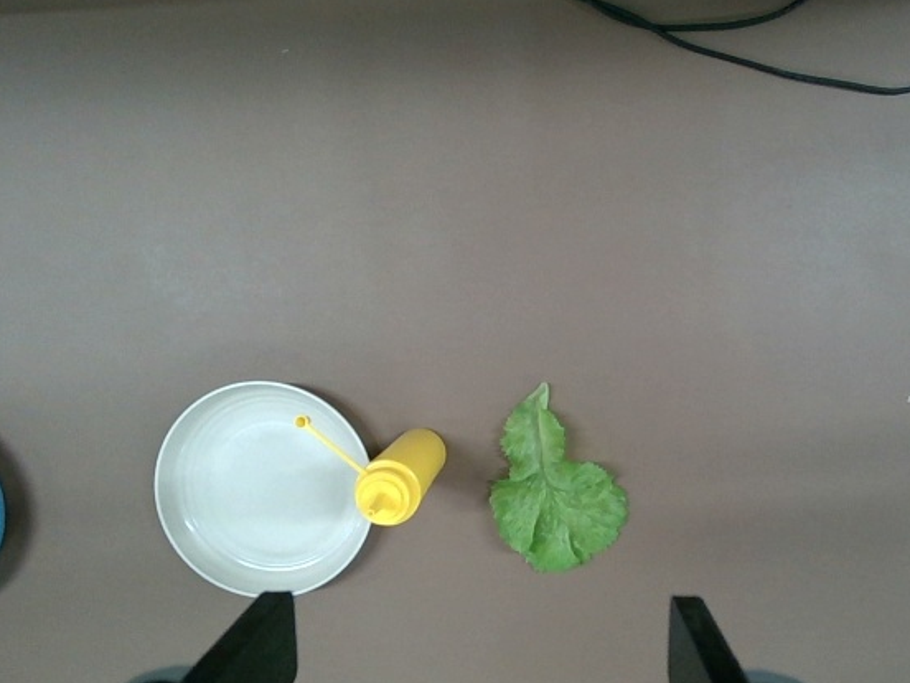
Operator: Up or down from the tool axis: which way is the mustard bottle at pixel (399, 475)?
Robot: Down.
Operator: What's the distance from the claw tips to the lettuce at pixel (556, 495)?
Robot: 415 mm.
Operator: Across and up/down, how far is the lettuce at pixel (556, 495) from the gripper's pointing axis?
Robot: 39 mm to the right / 92 mm down.
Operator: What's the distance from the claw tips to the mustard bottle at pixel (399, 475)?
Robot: 290 mm.
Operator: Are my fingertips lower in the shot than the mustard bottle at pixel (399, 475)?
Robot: Yes.
